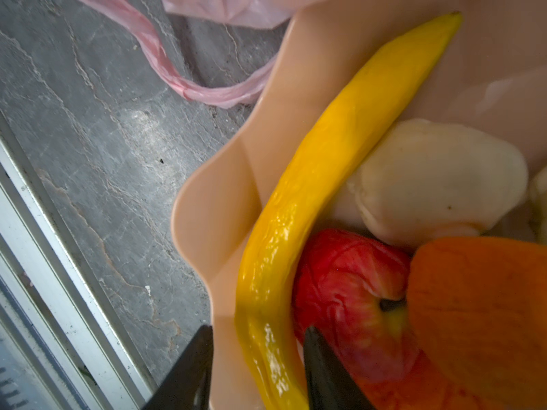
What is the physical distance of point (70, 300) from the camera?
17.2cm

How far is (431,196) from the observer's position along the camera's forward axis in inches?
3.94

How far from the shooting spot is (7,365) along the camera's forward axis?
18.0 cm

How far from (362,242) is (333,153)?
46 millimetres

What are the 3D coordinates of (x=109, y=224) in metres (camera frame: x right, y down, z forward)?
(-0.120, 0.014, 0.160)

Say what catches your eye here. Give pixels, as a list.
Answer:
- peach plate (215, 213)

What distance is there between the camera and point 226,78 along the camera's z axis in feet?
0.474

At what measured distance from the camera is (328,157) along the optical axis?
96 mm

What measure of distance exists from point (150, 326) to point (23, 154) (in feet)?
0.489

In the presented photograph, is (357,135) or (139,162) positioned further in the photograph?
(139,162)

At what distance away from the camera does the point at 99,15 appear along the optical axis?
0.134 metres

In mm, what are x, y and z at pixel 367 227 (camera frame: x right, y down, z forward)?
(48, 11, 124)

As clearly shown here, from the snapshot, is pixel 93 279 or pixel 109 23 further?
pixel 93 279

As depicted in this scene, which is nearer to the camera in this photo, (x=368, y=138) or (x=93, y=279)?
(x=368, y=138)

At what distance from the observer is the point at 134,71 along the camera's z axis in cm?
14.1

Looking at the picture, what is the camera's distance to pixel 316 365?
80mm

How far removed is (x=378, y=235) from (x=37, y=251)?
23.6 centimetres

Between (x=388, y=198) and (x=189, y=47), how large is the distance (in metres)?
0.141
